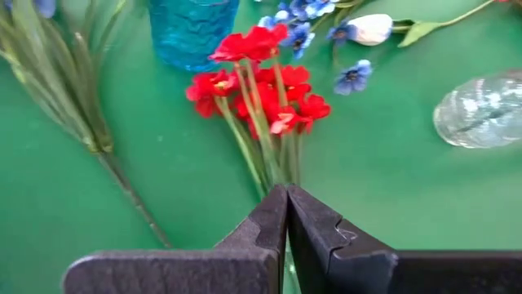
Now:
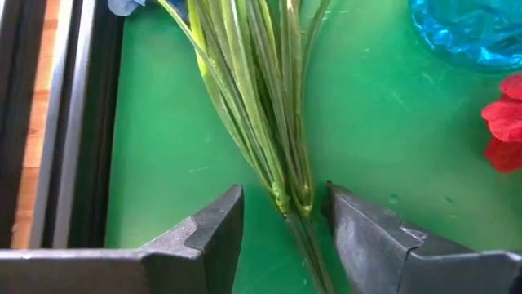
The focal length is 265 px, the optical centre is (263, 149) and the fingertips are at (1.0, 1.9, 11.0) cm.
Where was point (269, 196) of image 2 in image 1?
[83, 145]
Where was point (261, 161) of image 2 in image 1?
[75, 126]
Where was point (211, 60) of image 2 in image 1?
[28, 73]
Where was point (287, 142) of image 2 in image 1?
[90, 115]
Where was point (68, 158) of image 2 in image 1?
out of view
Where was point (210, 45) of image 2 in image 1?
[25, 64]
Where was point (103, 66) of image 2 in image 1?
out of view
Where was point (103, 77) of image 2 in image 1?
out of view
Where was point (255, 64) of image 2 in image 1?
[62, 74]
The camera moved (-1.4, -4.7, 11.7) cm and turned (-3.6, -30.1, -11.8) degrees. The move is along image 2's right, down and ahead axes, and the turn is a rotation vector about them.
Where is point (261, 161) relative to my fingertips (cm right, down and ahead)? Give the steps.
Same point in image 1: (75, 126)
Lens distortion: small
With the camera's turn undone = (75, 126) rotated by (3.6, 30.1, 11.8) degrees = (245, 96)
Parallax in y = 96 - 161 = -65 px
Pixels from centre = 96 - 149 = -53 px
Depth = (focal length · move down - pixels from centre · move ahead) / parallax = (265 · (-4.7) - (-53) · 11.7) / (-65) = (-1245.5 - (-620.1)) / (-65) = -625.4 / (-65) = 9.6 cm
Right of the camera = (x - centre x) · depth / focal length = (261 - 263) · 9.6 / 265 = -0.1 cm
Down from the camera = (y - centre y) · depth / focal length = (161 - 149) · 9.6 / 265 = 0.4 cm
From the fingertips = (right, down, depth) - fingertips = (-0.1, 0.4, 9.6) - (1.0, 1.9, 11.0) = (-1.1, -1.5, -1.4) cm
Would the fingertips close on that exact spot? no
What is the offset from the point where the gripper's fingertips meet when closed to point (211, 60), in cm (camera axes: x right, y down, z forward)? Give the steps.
Same point in image 1: (28, 73)
Lens distortion: small, but there's too little parallax to triangulate reliably
Depth by eye ≈ 11.0 cm
Right of the camera = (x - centre x) · depth / focal length = (211 - 263) · 11.0 / 265 = -2.2 cm
Down from the camera = (y - centre y) · depth / focal length = (60 - 149) · 11.0 / 265 = -3.7 cm
From the fingertips = (right, down, depth) - fingertips = (-2.2, -3.7, 11.0) - (1.0, 1.9, 11.0) = (-3.2, -5.6, 0.0) cm
Would the fingertips close on that exact spot? no
